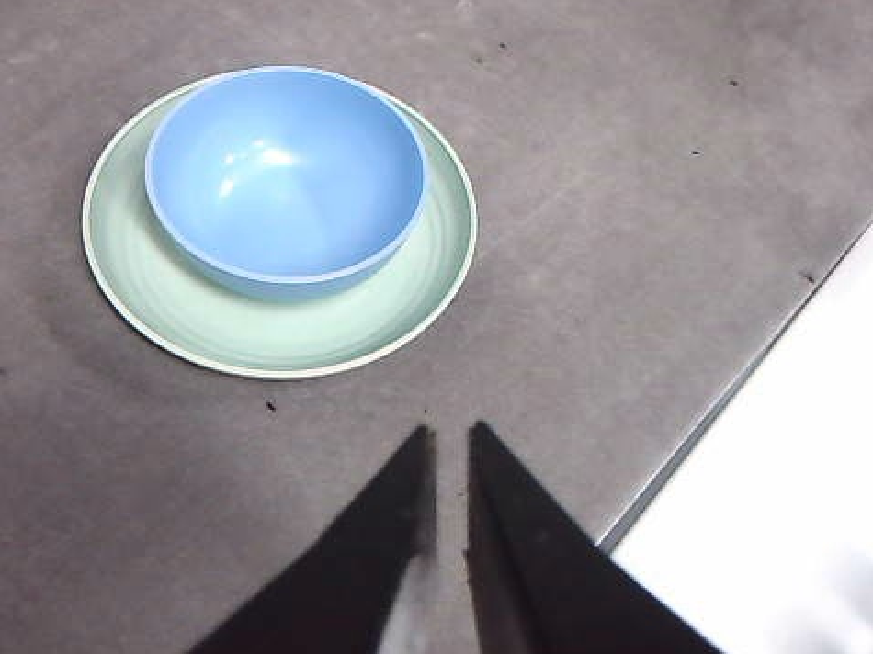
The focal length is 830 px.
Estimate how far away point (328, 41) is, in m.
0.547
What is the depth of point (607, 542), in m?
0.388
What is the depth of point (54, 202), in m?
0.446
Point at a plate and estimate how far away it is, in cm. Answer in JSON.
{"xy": [423, 285], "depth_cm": 43.5}
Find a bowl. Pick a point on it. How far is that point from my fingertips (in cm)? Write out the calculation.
Where the fingertips would meet: pixel (459, 449), depth ≈ 12.3 cm
Bowl: pixel (287, 175), depth ≈ 46.7 cm
Ahead = object depth - fingertip depth = 46.7 - 12.3 = 34.4 cm
Right of the fingertips ≈ -9.4 cm
Down from the fingertips ≈ -7.1 cm
Straight-line distance = sqrt(ahead^2 + right^2 + down^2) = sqrt(34.4^2 + (-9.4)^2 + (-7.1)^2) = 36.4 cm
